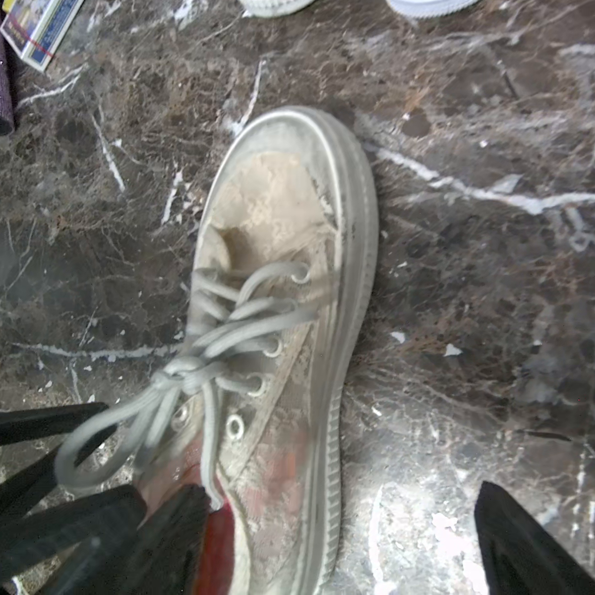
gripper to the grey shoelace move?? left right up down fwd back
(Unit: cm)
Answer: left: 3.7, up: 2.4 and forward: 4.8
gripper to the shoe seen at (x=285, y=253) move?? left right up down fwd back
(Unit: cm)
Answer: left: 2.6, up: 3.9 and forward: 8.8
